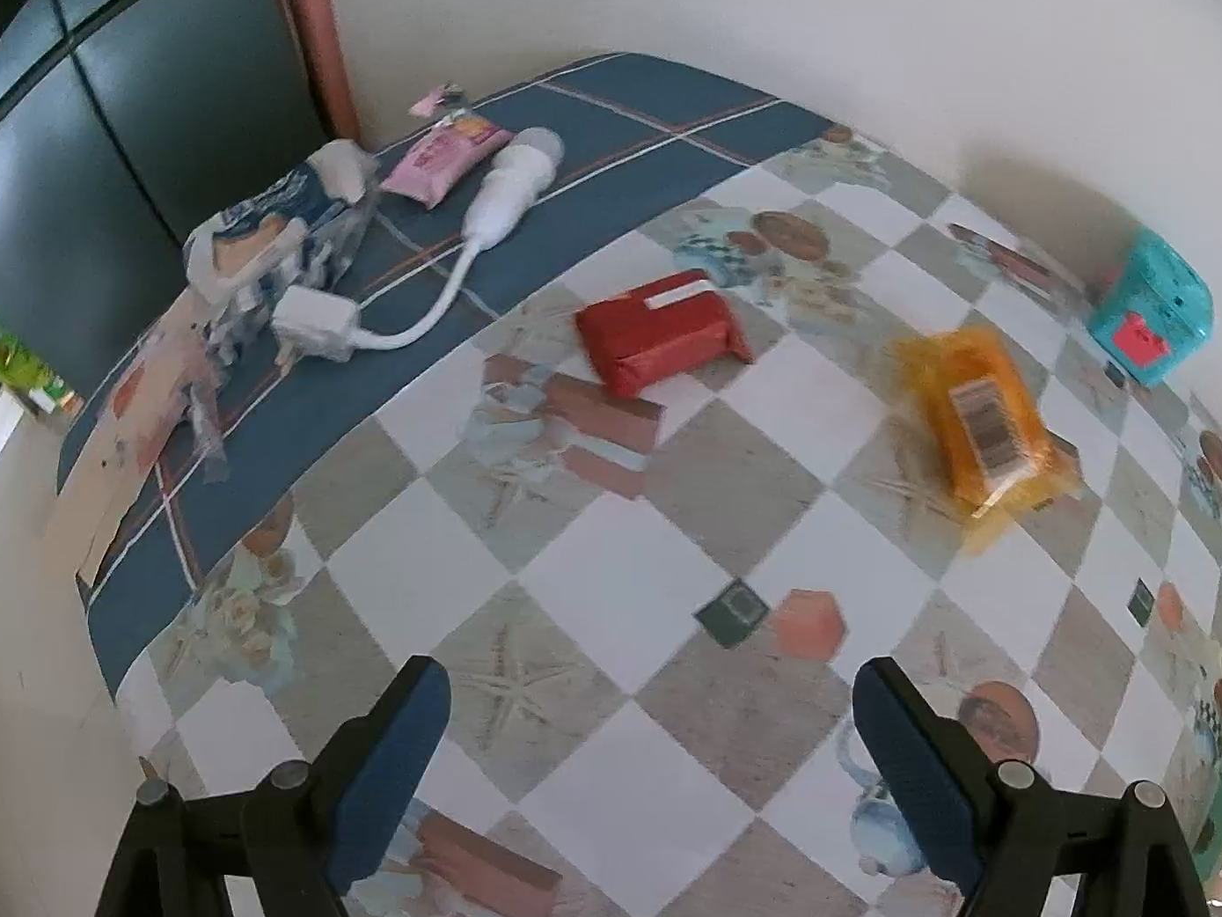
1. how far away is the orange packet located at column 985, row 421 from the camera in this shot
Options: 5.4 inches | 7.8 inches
7.8 inches
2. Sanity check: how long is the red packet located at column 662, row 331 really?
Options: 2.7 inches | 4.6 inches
2.7 inches
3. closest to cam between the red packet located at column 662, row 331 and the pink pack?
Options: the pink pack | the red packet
the red packet
